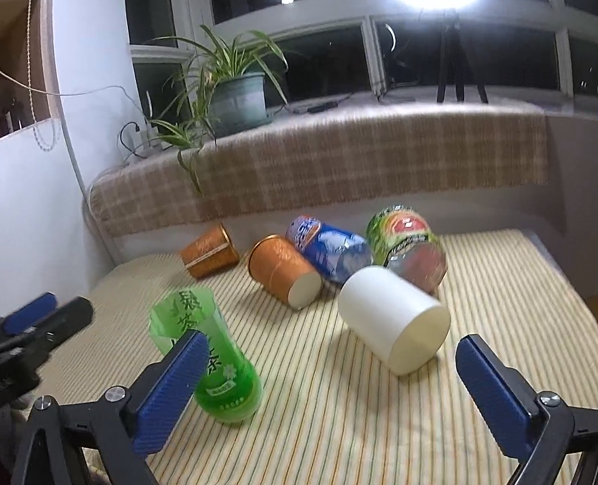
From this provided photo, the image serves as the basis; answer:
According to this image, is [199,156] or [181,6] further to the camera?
[181,6]

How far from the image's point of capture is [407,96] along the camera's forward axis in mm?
995

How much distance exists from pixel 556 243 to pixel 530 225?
92 mm

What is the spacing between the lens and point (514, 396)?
0.057m

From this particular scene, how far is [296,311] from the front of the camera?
1.185 ft

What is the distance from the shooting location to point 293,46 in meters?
1.037

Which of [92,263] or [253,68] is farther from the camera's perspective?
[92,263]

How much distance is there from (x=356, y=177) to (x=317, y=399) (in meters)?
0.328

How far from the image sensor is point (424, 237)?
0.305m

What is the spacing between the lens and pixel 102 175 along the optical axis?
1.985 feet

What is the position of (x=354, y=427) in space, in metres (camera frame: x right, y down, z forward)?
(0.043, 0.154, 0.211)

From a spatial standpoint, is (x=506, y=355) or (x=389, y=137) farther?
(x=389, y=137)

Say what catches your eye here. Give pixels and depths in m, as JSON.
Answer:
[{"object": "white cup", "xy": [393, 320], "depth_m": 0.224}, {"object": "blue cup", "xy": [328, 248], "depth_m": 0.366}]

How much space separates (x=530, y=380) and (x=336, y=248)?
0.262 meters

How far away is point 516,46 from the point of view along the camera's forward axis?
31.91 inches

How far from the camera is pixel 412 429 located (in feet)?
0.634

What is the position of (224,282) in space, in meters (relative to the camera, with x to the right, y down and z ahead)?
(-0.117, 0.062, 0.453)

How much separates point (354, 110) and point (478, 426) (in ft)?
1.648
